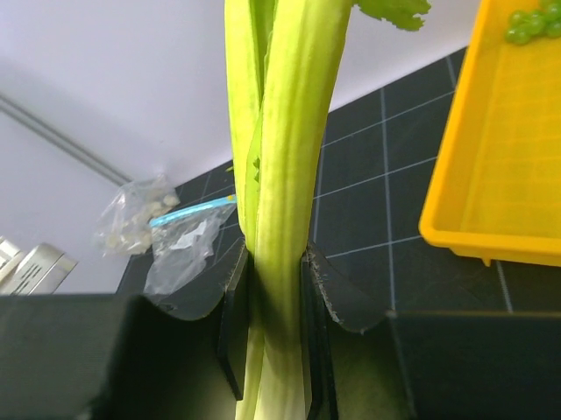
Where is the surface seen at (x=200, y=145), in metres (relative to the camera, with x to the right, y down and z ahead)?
(-0.184, -0.144, 0.773)

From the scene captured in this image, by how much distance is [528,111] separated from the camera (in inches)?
14.90

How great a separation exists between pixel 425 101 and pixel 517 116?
5.18 inches

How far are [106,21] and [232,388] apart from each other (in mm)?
662

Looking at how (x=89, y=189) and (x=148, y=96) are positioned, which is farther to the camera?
(x=89, y=189)

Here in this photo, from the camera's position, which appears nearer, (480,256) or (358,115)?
(480,256)

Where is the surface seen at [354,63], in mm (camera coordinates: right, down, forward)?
(120, -242, 565)

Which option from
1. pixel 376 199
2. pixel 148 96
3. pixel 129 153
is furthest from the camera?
pixel 129 153

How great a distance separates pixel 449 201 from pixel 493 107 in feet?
0.531

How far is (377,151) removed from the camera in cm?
49.5

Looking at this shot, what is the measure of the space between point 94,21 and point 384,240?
58.0 cm

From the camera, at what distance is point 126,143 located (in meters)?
0.806

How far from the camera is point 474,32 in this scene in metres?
0.412

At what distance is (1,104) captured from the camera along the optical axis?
0.722 meters

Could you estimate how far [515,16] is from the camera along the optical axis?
42.5 cm

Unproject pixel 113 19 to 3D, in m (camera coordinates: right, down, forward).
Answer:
(-0.277, -0.313, 0.558)

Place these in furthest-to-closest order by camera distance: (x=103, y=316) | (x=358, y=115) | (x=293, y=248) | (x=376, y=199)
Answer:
(x=358, y=115) > (x=376, y=199) > (x=293, y=248) > (x=103, y=316)

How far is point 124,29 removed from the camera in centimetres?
57.0

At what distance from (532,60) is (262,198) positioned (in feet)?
1.535

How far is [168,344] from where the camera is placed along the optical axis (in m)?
0.041

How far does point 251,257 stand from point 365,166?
406mm

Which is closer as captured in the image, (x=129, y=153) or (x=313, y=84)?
(x=313, y=84)

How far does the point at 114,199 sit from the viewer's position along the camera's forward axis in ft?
2.300
